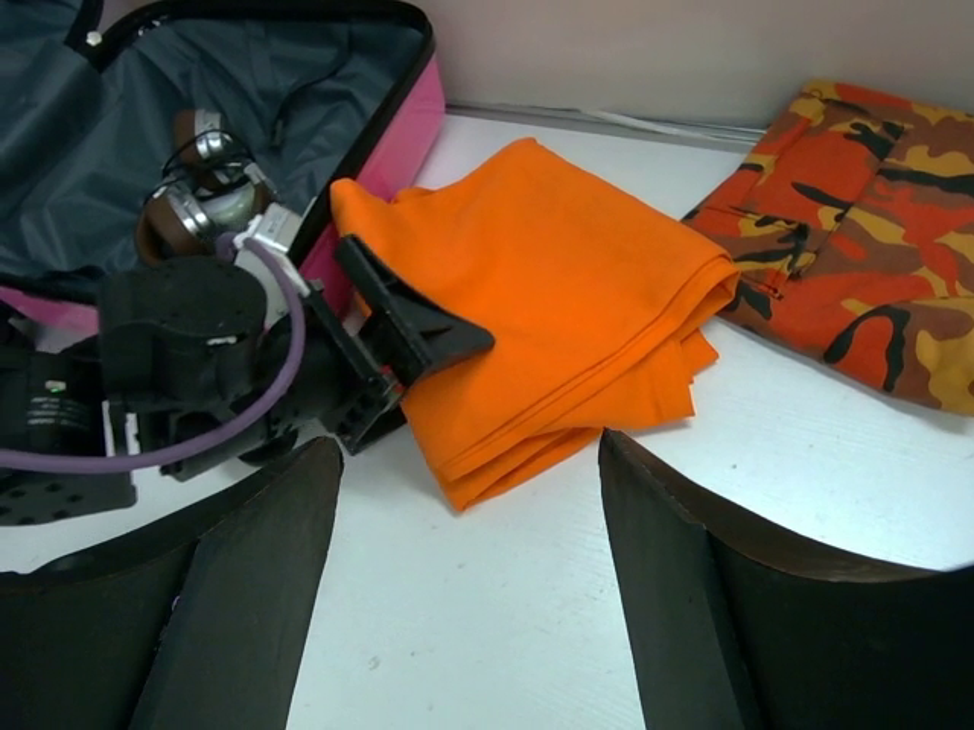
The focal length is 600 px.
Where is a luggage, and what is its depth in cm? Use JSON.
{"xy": [326, 87], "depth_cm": 67.3}
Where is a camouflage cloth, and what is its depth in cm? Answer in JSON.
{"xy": [843, 219], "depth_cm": 47.1}
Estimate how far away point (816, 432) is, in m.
0.424
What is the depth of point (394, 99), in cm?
54.0
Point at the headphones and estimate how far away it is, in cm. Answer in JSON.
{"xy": [215, 189], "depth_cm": 60.2}
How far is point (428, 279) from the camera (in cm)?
52.0
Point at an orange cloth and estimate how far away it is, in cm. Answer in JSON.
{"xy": [594, 289], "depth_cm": 47.7}
